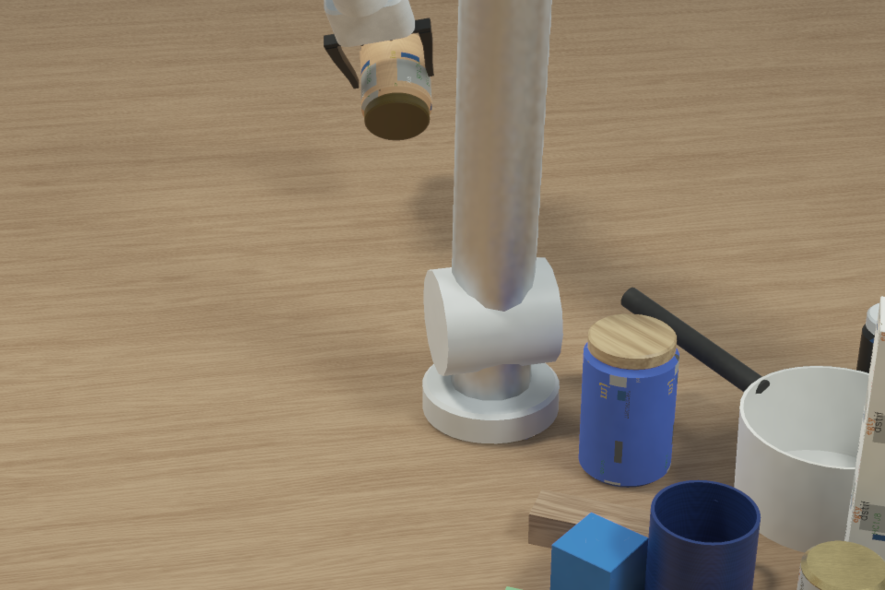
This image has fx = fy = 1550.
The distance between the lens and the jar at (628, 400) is 4.6 feet.
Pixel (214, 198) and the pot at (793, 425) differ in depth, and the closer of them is the pot at (793, 425).
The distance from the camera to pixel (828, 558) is 3.8 feet.
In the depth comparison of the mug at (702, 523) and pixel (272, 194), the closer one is the mug at (702, 523).
